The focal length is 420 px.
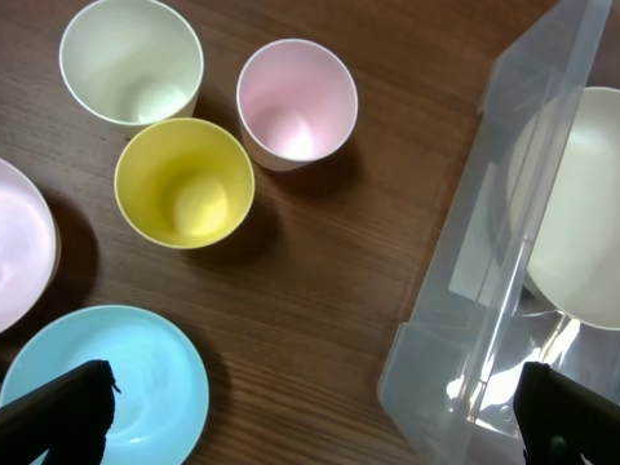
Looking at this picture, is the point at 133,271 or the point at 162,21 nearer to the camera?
the point at 162,21

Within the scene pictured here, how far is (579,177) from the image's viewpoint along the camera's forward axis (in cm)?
37.0

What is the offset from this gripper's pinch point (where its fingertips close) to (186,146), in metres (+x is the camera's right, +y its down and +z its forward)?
(-0.082, -0.090, 0.181)

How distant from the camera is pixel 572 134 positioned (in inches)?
14.54

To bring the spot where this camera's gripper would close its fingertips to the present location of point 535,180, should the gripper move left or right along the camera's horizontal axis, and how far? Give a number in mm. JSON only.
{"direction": "right", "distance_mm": 125}

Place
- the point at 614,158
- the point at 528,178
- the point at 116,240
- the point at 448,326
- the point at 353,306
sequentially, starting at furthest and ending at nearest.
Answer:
1. the point at 614,158
2. the point at 353,306
3. the point at 116,240
4. the point at 448,326
5. the point at 528,178

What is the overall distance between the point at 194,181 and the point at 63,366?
156 mm

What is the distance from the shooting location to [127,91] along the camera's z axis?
315 millimetres

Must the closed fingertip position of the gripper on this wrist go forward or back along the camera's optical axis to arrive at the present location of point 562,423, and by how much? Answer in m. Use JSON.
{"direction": "back", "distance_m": 0.018}

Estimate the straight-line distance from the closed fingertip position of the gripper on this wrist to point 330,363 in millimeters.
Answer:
251

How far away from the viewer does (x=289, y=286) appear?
0.333m

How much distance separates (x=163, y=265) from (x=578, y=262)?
34.9 centimetres

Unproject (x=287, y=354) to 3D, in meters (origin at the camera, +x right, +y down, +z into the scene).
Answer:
(-0.018, 0.096, 0.329)

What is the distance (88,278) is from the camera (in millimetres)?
302

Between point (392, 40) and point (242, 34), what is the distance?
0.131m

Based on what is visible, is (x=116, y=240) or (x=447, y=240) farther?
(x=447, y=240)

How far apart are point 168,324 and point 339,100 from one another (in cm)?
18.7

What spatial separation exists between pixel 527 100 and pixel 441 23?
13.5 centimetres

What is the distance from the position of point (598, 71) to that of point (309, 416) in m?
0.387

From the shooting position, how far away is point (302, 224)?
33.8 centimetres

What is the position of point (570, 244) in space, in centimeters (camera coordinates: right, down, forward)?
(23.0, 1.1, 36.4)

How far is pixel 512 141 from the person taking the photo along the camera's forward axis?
294 millimetres

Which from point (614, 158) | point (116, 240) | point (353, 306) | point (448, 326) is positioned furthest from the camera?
point (614, 158)

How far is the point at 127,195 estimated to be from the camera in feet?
0.810

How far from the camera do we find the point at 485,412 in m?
0.362

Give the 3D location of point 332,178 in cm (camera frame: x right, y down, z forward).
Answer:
(1.9, -4.4, 34.7)

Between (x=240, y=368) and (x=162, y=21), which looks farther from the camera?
(x=240, y=368)
